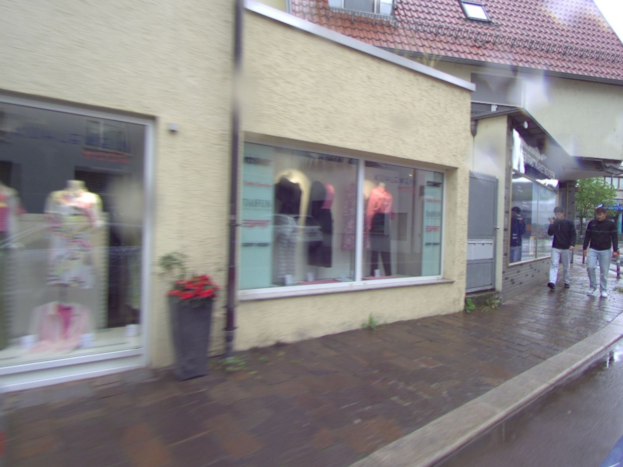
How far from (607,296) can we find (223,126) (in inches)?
344

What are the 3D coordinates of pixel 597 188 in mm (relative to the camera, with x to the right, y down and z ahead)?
(23952, -3642, 31563)

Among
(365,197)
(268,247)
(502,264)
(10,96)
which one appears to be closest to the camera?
(10,96)

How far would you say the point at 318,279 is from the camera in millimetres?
5640

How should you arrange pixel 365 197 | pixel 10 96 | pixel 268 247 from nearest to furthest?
pixel 10 96 → pixel 268 247 → pixel 365 197

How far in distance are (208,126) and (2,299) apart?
2.44 meters

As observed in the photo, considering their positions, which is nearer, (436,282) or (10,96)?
(10,96)

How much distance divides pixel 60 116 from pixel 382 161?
3.89 metres

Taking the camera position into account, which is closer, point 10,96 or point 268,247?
point 10,96

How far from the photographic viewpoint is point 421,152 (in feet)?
19.0

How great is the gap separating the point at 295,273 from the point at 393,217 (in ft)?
6.58

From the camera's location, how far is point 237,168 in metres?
4.05

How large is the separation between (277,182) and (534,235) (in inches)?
268

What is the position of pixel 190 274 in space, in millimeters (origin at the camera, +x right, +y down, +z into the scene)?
(-1196, 393, 3964)

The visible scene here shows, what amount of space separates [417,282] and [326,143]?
2.40 metres

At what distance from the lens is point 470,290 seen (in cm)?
672

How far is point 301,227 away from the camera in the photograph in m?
5.77

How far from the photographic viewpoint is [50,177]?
9.20 metres

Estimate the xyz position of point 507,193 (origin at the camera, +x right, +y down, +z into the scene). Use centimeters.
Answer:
(367, -72, 715)

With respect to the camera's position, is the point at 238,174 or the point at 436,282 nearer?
the point at 238,174

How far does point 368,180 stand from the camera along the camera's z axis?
6436mm

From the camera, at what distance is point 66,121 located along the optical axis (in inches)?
173

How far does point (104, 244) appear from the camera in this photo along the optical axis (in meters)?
4.55
